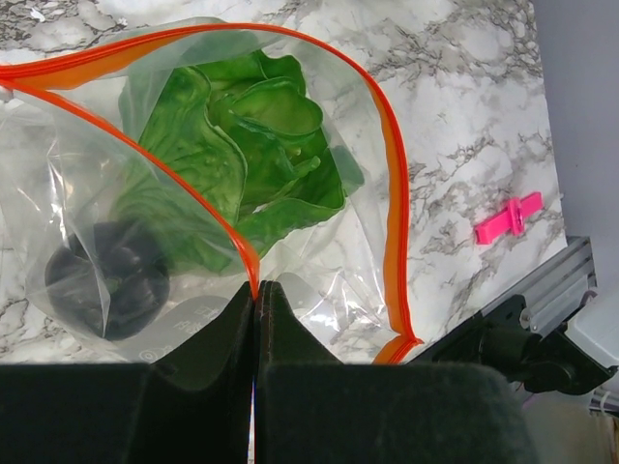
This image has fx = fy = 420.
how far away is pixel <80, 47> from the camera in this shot about 28.1 centimetres
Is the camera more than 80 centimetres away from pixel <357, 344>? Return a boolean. false
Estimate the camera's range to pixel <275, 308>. about 11.2 centimetres
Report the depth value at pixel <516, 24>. about 60.3 centimetres
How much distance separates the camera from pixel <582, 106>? about 65.8 centimetres
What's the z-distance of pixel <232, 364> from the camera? about 7.5 centimetres
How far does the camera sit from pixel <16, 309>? about 26.3 centimetres
